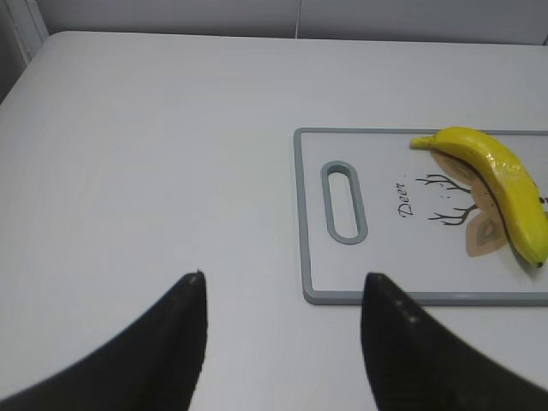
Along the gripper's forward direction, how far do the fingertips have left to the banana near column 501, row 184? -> Approximately 307 mm
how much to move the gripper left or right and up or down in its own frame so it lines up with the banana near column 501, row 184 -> Right 225 mm, down 70 mm
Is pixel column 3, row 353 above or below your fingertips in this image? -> Below
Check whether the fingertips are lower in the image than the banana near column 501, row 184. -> Yes
